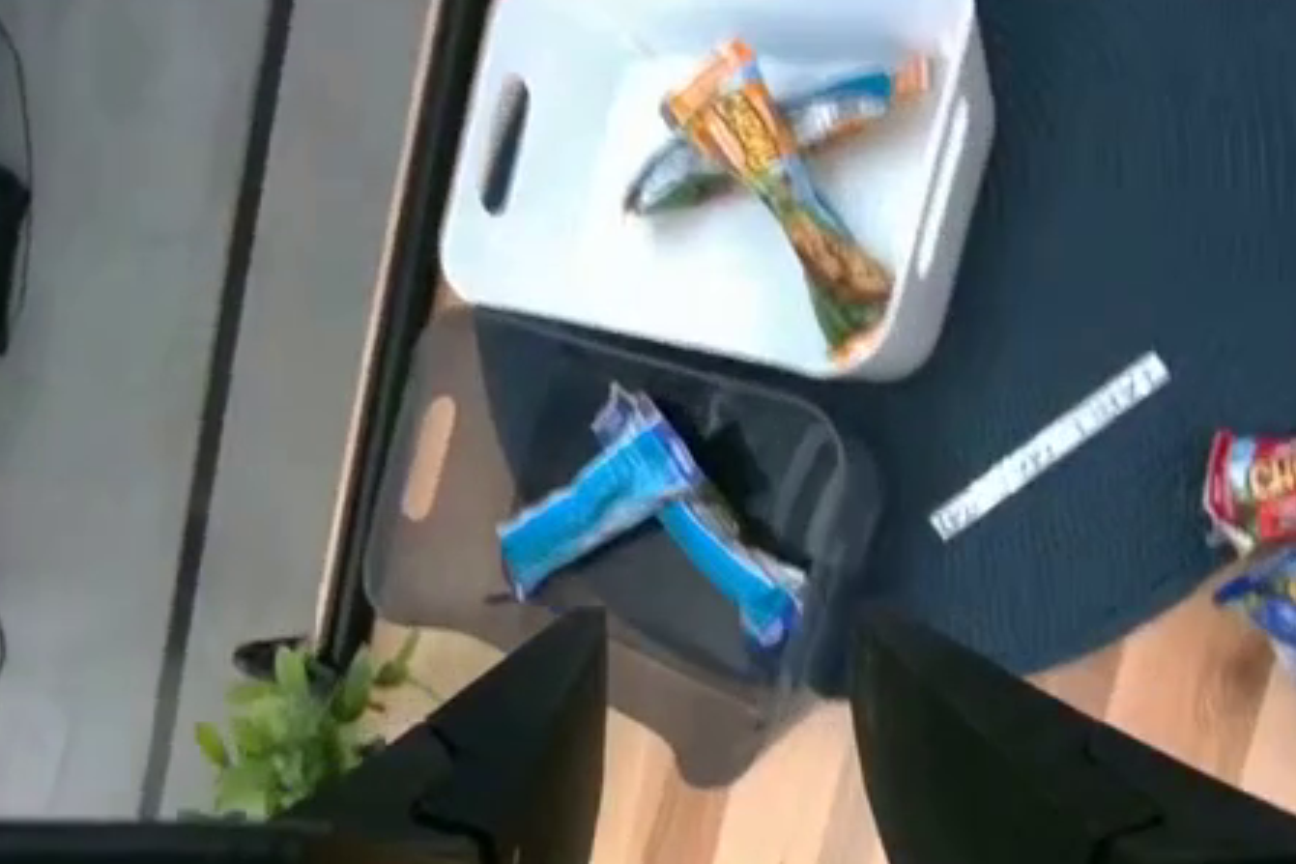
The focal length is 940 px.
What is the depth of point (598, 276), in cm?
44.1
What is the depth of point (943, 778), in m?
0.079
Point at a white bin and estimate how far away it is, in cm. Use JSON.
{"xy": [604, 30], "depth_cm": 40.3}
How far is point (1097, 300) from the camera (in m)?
0.335
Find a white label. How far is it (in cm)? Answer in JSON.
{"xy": [1135, 387], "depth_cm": 32.8}
